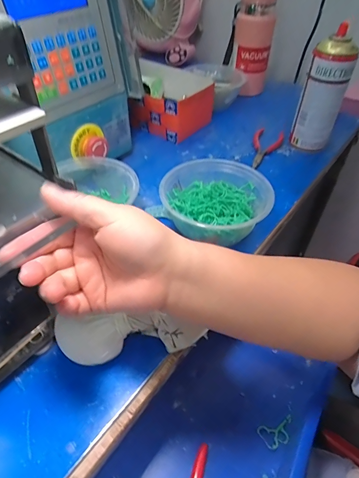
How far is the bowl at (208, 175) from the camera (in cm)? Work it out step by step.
Edge pixels: (159, 197), (275, 197)
Actual size parallel to the image plane ≈ 15.0 cm
Size in pixels = 275 - 159 = 116 px
Focal length ≈ 330 px
Depth = focal length · actual size / size in pixels = 330 · 15.0 / 116 = 42.7 cm
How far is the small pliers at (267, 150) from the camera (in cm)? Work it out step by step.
Edge pixels: (257, 130), (257, 168)
Actual size parallel to the image plane ≈ 6.6 cm
Size in pixels = 168 - 130 = 38 px
Depth = focal length · actual size / size in pixels = 330 · 6.6 / 38 = 57.3 cm
